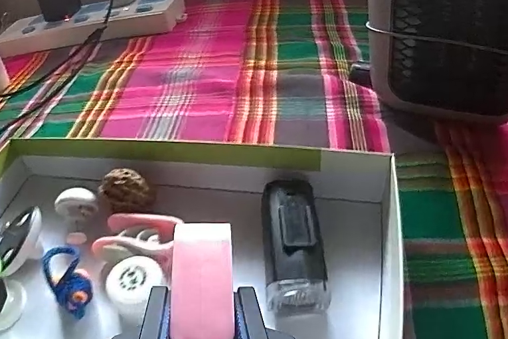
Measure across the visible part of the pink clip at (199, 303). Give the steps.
True size ≈ 1.7 cm
Endpoints: (170, 303), (232, 303)
Size in the image = 232 - 170 = 62 px
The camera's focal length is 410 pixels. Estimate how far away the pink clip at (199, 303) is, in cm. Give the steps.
Depth = focal length · true size / size in the image = 410 · 1.7 / 62 = 11.2 cm
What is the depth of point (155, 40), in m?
0.41
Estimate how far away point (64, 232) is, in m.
0.24
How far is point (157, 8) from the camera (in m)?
0.41
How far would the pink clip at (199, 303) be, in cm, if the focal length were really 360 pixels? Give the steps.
Depth = focal length · true size / size in the image = 360 · 1.7 / 62 = 9.9 cm
